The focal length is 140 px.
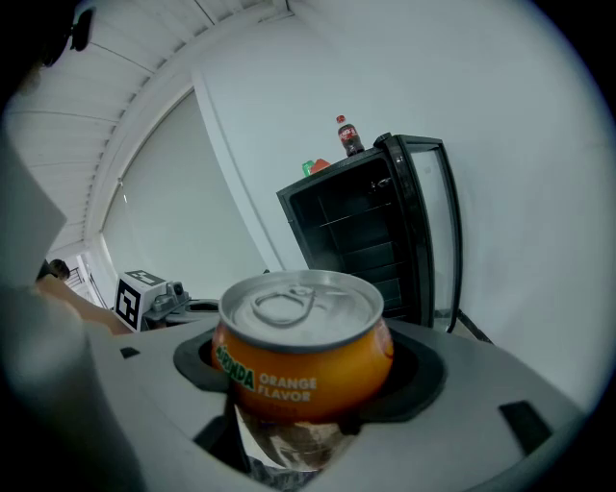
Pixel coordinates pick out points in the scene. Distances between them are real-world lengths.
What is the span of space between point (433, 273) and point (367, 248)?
0.40 m

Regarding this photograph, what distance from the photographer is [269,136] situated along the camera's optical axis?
0.73 metres

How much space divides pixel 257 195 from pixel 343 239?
23.19 inches

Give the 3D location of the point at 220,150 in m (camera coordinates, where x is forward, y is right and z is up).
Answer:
(0.785, -0.584, 0.636)

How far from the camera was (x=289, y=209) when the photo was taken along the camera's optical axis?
19.52 inches

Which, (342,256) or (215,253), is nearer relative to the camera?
(342,256)

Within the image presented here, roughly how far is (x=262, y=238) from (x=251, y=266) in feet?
0.89

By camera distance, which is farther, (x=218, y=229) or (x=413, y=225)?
(x=218, y=229)

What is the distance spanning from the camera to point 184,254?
3.651ft

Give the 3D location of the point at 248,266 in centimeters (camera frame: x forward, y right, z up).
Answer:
(105.6, -45.3, -16.5)

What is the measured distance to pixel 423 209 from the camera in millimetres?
313

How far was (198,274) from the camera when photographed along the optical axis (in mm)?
1162

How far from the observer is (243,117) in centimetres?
71.3

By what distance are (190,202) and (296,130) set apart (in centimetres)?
96.1

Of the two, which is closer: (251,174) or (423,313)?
(423,313)

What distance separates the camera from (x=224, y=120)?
0.73 meters

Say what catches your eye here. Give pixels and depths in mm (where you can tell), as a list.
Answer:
- cola bottle (346, 135): 408 mm
- fridge (371, 231): 709 mm
- orange drink can (302, 351)

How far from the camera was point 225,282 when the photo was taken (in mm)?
1147
